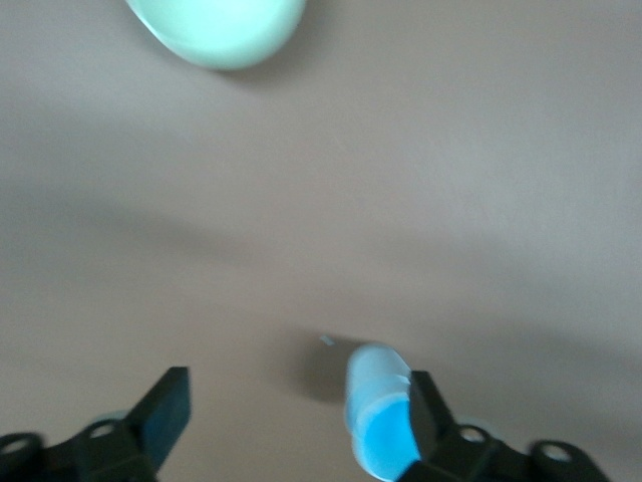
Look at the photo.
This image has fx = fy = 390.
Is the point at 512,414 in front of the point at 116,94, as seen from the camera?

no

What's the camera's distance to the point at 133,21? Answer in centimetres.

33.9 cm

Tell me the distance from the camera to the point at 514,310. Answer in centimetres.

40.8 cm

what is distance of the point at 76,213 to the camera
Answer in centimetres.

37.4 cm

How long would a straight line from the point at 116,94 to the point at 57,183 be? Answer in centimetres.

10.3 cm

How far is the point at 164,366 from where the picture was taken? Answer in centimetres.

41.1 cm

